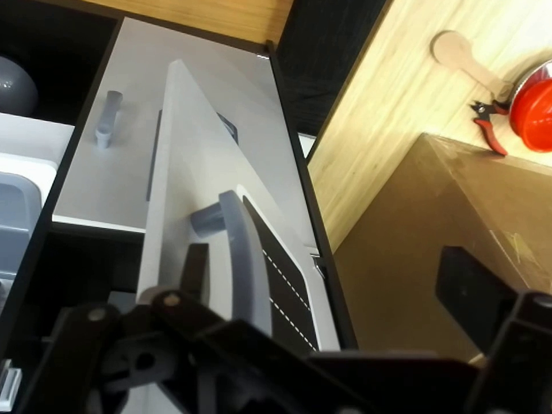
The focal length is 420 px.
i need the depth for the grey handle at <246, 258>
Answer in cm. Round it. 16
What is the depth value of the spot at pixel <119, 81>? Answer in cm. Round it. 59
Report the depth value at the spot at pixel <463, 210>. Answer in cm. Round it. 56
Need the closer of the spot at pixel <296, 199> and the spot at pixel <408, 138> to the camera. spot at pixel <296, 199>
